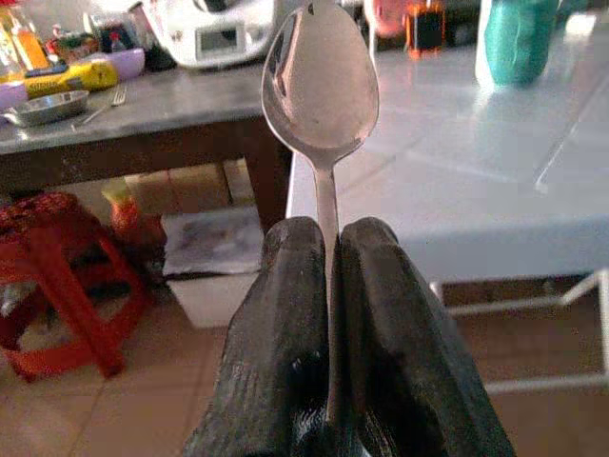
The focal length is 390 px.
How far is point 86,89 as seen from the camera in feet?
3.075

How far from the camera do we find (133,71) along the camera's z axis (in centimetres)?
105.9

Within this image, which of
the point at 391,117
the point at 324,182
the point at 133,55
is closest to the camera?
the point at 324,182

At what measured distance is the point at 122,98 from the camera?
0.820 meters

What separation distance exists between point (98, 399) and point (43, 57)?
3.121ft

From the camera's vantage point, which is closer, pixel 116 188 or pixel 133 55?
pixel 133 55

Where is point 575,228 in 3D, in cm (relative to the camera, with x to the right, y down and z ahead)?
(15.4, 0.3, 21.6)

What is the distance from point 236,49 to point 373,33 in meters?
0.321

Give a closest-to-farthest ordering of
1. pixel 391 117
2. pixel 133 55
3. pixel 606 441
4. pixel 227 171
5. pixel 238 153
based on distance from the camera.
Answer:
1. pixel 391 117
2. pixel 238 153
3. pixel 606 441
4. pixel 133 55
5. pixel 227 171

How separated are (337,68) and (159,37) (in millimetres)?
1190

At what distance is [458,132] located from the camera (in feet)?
1.184

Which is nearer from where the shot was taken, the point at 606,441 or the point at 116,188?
the point at 606,441

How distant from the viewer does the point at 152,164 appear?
26.37 inches

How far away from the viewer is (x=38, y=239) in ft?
3.036

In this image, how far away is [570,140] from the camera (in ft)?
1.025

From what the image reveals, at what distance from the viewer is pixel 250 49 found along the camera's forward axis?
2.971 ft

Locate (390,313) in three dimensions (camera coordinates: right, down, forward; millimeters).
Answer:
(14, 15, 63)

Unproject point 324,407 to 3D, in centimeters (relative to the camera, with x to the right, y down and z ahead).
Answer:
(0.4, 3.1, 6.4)

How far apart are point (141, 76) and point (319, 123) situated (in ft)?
3.627

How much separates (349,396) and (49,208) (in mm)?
1159

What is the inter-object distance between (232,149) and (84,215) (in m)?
0.641

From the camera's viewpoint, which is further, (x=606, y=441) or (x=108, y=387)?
(x=108, y=387)

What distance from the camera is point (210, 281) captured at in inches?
43.48
